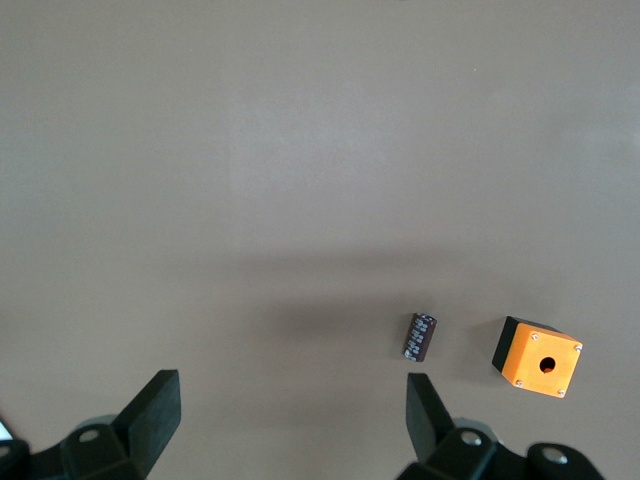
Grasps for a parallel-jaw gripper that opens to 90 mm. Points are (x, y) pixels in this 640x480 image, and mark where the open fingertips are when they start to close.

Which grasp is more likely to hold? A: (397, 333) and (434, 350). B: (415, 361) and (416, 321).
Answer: A

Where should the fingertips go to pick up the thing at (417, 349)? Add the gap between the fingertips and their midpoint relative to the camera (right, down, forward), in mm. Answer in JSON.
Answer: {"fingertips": [[401, 330], [433, 339]], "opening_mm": 48, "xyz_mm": [134, 132, 544]}

